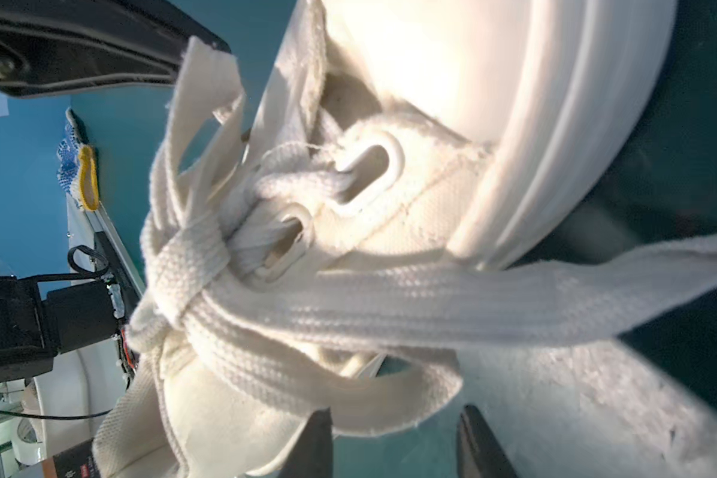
If the knot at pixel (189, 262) slides left in the image, does the sideways gap between it and the shoe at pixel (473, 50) get smaller? Answer: No.
If this image were projected onto a thin screen and watched from behind the screen, would the knot appear to the right or left of the shoe? Answer: Right.
